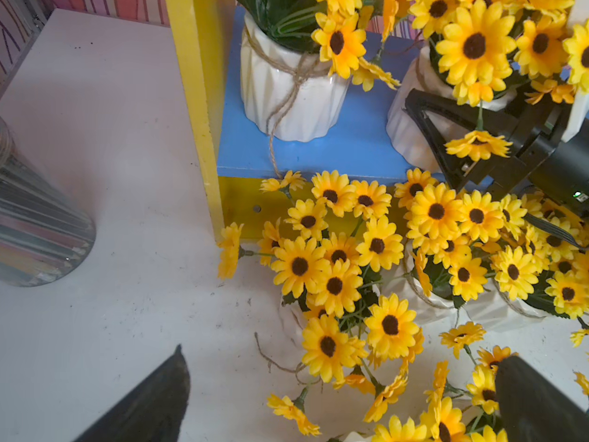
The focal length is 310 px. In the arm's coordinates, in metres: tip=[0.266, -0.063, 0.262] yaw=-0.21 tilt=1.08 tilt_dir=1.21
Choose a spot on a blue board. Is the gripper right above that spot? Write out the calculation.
Blue board: pixel (355, 150)
Where the gripper would land: (290, 396)
Offset right in the picture ~ 0.043 m
Offset up in the picture ~ 0.179 m
Picture right, in the arm's axes = (cos(yaw), sin(yaw)) = (cos(-0.21), sin(-0.21)) = (0.978, -0.208)
Picture up, in the arm's axes = (-sin(yaw), cos(yaw)) = (0.208, 0.978)
Move = offset right * picture right + offset up * picture up = 0.043 * (0.978, -0.208) + 0.179 * (0.208, 0.978) = (0.079, 0.166) m
New position = tip + move = (0.266, -0.063) + (0.079, 0.166) = (0.345, 0.103) m
Length of the move = sqrt(0.079**2 + 0.166**2) = 0.184 m
Lined up (within 0.02 m)? 0.184 >= 0.02, so no
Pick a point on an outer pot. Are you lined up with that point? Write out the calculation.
Outer pot: pixel (268, 84)
Where the gripper would land: (290, 396)
Offset right in the picture ~ -0.039 m
Offset up in the picture ~ 0.176 m
Picture right, in the arm's axes = (cos(yaw), sin(yaw)) = (cos(-0.21), sin(-0.21)) = (0.978, -0.208)
Picture up, in the arm's axes = (-sin(yaw), cos(yaw)) = (0.208, 0.978)
Move = offset right * picture right + offset up * picture up = -0.039 * (0.978, -0.208) + 0.176 * (0.208, 0.978) = (-0.002, 0.180) m
New position = tip + move = (0.266, -0.063) + (-0.002, 0.180) = (0.264, 0.117) m
Length of the move = sqrt((-0.002)**2 + 0.180**2) = 0.180 m
Lined up (within 0.02 m)? 0.180 >= 0.02, so no
